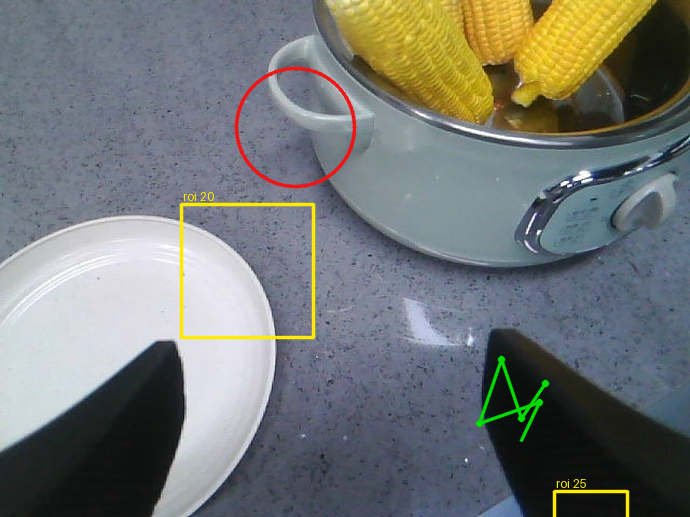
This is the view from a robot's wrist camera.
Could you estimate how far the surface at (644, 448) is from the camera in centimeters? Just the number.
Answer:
7.3
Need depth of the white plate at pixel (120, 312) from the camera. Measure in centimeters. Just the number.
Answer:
33.4
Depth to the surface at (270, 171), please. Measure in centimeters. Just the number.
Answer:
40.6
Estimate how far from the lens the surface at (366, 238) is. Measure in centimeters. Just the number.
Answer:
37.4
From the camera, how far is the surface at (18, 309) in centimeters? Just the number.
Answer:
32.9
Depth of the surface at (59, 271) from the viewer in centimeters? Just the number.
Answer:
34.1
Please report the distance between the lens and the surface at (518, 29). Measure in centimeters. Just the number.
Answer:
34.8
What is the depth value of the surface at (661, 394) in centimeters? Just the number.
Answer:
31.8
